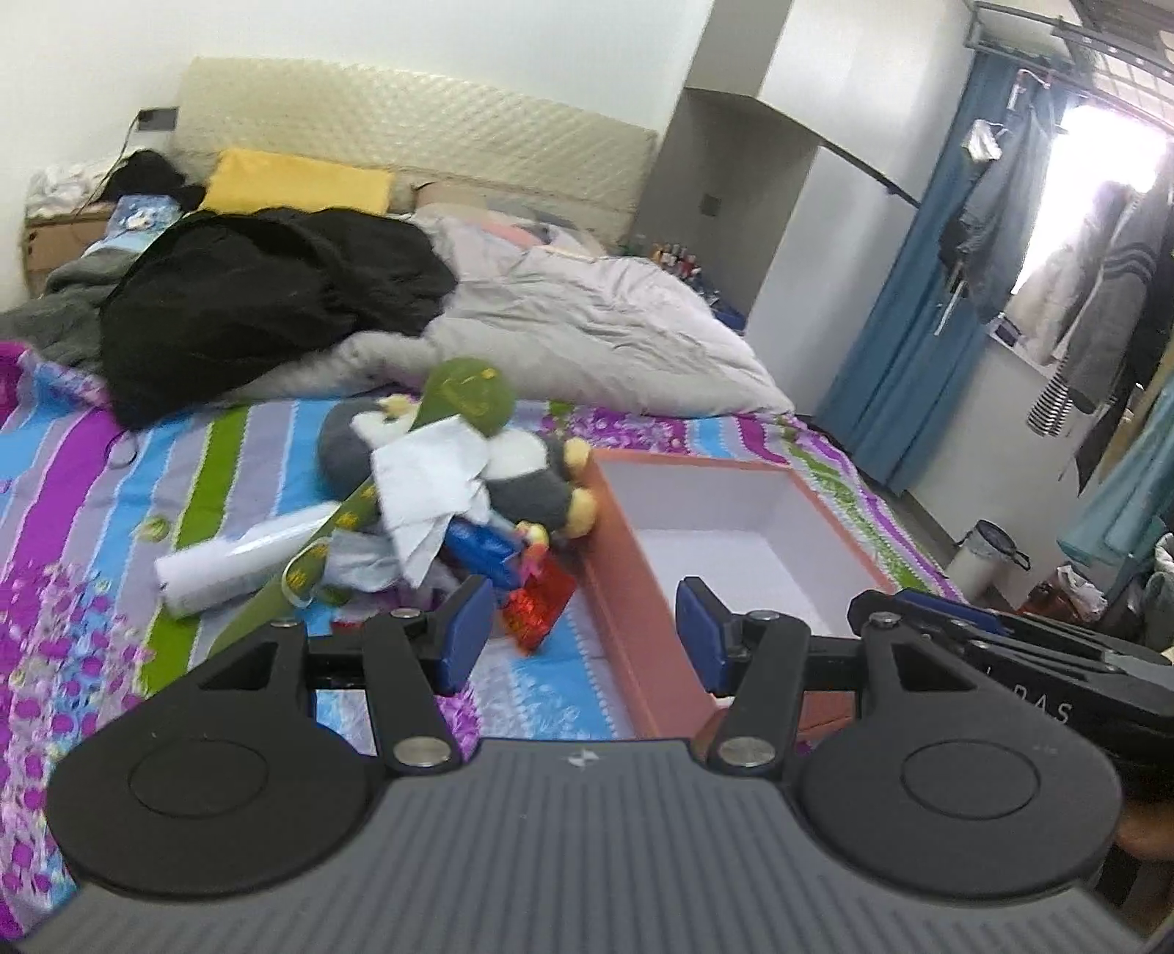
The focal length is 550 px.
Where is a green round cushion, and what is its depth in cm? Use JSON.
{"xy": [470, 393], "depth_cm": 57.9}
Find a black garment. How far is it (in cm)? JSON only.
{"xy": [257, 294], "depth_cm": 59.7}
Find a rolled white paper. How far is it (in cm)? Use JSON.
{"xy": [235, 566], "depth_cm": 41.7}
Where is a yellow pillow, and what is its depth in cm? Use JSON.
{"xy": [294, 180], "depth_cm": 142.3}
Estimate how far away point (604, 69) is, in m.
1.738
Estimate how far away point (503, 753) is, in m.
0.060
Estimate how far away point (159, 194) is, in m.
1.200
